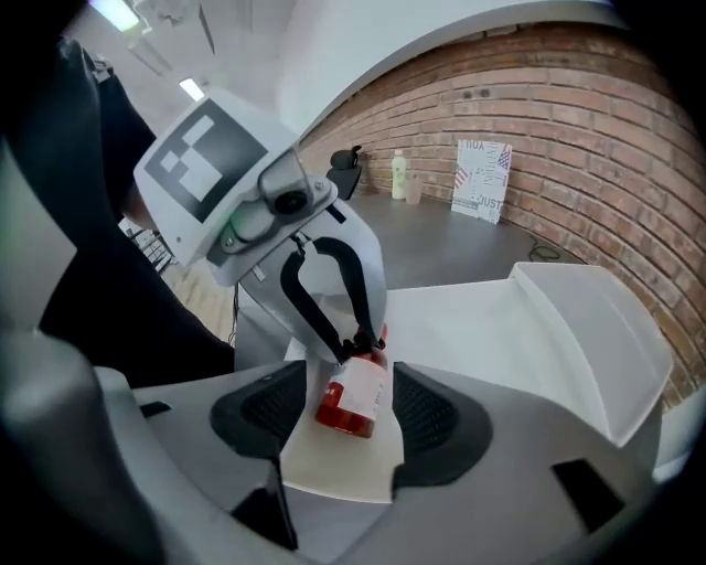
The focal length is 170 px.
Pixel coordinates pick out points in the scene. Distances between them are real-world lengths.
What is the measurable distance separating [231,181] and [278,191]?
0.031 meters

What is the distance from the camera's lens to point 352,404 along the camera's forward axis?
100mm

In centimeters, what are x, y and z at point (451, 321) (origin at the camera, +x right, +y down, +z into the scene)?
(10.1, 4.1, 15.1)

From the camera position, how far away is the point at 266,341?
207mm

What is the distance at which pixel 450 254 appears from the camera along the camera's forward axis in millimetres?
336

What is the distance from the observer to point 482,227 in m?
0.432

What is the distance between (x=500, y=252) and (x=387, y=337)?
15.40 inches

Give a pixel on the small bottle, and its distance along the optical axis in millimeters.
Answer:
[356,398], 113 millimeters

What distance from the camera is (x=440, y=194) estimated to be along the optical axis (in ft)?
2.288

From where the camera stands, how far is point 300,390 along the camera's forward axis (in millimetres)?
69

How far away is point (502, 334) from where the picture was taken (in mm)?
127

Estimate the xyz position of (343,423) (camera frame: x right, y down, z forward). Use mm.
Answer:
(-5, 95, 91)

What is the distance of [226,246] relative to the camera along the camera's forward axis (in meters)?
0.107

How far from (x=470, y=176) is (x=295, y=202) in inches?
25.06

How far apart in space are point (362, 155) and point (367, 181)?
0.721 feet

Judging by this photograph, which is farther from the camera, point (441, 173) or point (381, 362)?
point (441, 173)

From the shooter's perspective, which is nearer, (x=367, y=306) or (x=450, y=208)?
(x=367, y=306)

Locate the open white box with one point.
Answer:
[575, 319]

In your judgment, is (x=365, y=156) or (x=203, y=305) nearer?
(x=365, y=156)
